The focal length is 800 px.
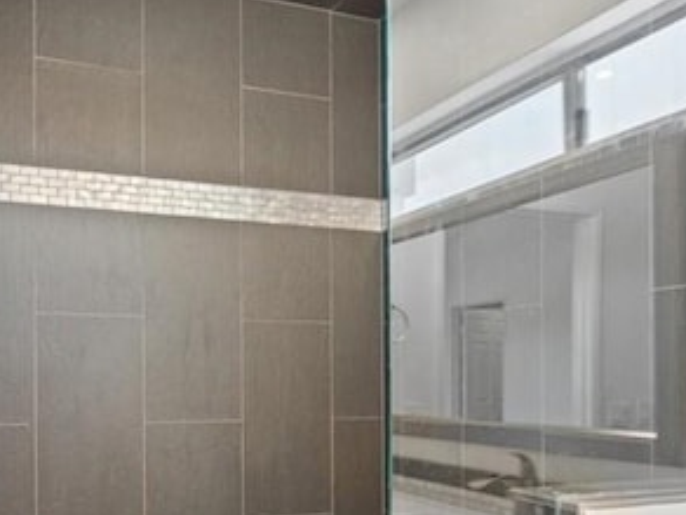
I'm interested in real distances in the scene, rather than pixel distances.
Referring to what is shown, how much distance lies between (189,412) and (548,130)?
4.33ft

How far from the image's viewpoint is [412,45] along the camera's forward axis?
54.5 inches

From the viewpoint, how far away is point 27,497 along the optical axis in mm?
2020

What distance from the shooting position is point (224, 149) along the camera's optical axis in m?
2.42

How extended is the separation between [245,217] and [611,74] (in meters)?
1.20

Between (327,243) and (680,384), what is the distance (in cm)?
124

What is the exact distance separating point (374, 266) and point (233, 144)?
23.9 inches

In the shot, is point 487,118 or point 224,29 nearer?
point 487,118

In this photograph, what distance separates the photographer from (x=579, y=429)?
144cm

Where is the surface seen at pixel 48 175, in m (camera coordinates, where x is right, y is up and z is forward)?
(-0.82, 0.23, 2.14)

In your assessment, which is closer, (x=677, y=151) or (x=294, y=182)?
(x=677, y=151)

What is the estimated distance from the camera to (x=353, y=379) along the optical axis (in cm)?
255

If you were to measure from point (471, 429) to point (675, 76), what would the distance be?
0.77 metres

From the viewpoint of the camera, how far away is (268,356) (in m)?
2.42

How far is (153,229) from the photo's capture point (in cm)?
228

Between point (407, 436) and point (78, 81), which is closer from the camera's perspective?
point (407, 436)

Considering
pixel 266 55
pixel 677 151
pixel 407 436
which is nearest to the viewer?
pixel 407 436

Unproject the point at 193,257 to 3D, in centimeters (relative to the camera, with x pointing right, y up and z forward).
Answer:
(-45, 0, 233)

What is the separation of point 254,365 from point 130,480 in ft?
1.64

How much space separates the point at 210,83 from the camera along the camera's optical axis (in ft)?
7.92

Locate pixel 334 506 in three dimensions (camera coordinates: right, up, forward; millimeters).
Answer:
(-32, -781, 2478)

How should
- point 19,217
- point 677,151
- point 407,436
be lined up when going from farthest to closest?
point 19,217 → point 677,151 → point 407,436

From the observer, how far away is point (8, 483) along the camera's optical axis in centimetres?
200
